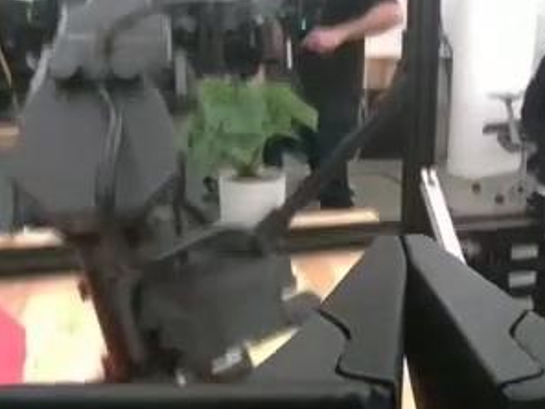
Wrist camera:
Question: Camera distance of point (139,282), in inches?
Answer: ~12.4 in

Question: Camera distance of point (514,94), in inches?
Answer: ~148.7 in

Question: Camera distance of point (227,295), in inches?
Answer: ~12.0 in

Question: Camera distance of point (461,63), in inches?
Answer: ~148.9 in

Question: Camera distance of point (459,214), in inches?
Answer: ~33.7 in

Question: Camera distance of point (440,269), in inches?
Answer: ~3.4 in

